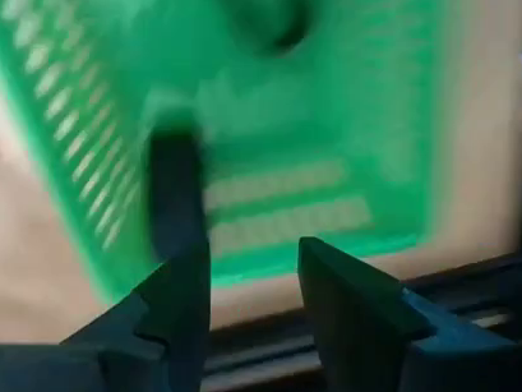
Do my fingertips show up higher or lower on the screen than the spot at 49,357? higher
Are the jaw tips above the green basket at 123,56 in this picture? no
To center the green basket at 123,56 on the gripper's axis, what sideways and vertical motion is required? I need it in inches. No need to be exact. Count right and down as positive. (-2, -2)
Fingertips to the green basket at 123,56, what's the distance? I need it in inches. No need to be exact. 4
